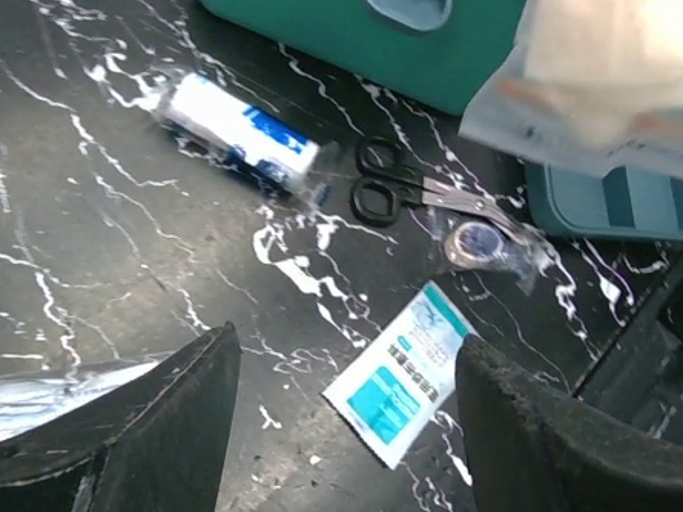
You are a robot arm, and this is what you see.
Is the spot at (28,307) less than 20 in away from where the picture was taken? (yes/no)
Yes
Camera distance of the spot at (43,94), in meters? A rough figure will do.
0.33
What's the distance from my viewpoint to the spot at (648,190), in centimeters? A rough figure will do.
47
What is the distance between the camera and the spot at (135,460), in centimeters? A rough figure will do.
8
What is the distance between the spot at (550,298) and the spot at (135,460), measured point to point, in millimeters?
375
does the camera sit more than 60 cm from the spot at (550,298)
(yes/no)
No
